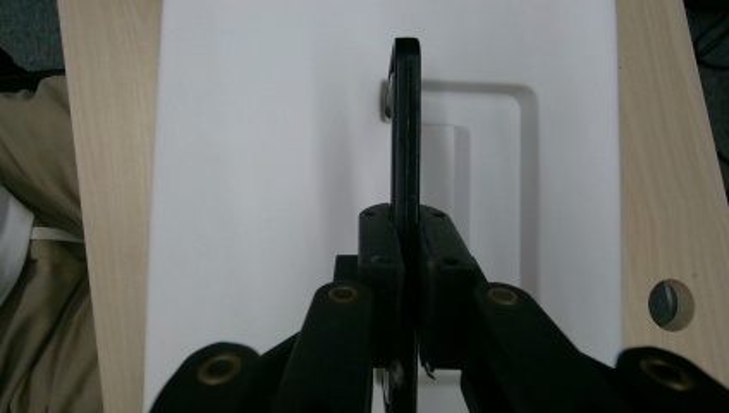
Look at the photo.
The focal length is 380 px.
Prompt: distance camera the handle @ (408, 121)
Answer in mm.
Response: 90 millimeters

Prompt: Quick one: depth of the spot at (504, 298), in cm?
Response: 7.0 centimeters

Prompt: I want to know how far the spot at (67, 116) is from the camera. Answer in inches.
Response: 15.0 inches

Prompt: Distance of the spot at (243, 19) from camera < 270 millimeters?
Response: Yep

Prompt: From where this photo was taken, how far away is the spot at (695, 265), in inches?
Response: 14.4 inches

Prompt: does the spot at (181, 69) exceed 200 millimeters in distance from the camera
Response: Nope

